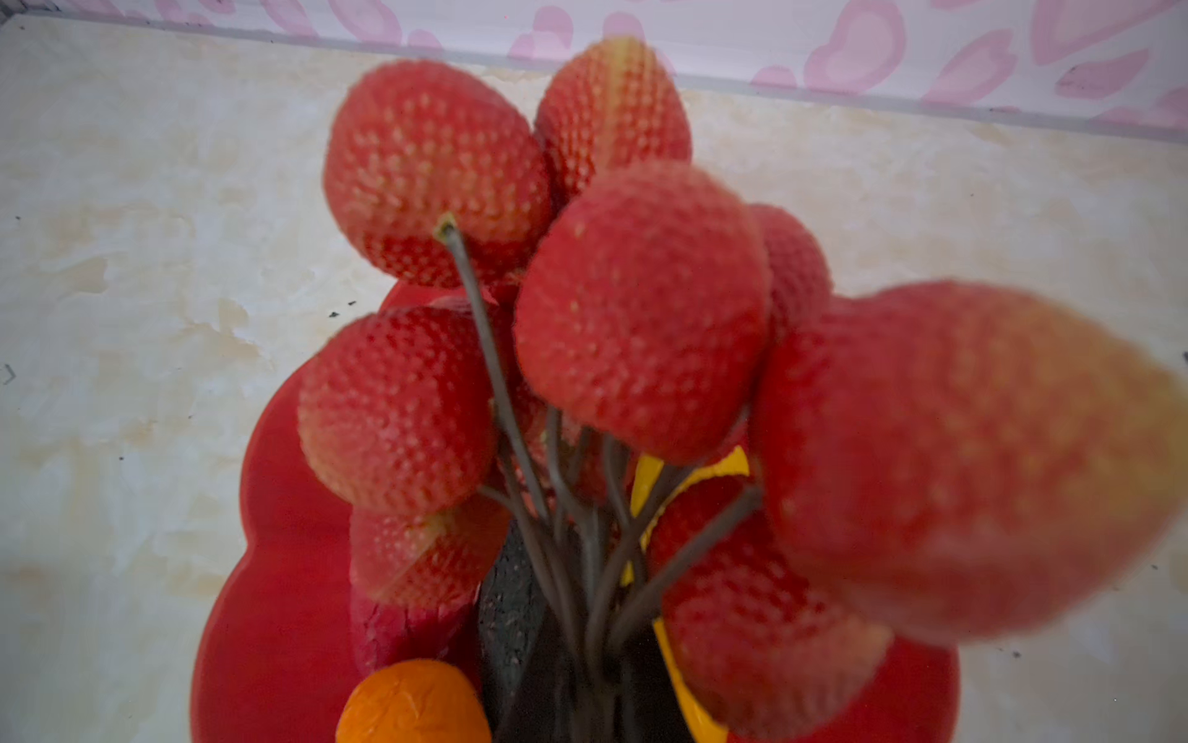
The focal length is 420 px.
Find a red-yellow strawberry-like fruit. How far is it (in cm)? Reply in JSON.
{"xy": [435, 150], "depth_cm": 6.1}
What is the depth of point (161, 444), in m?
0.222
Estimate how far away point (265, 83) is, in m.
0.323
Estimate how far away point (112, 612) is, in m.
0.193
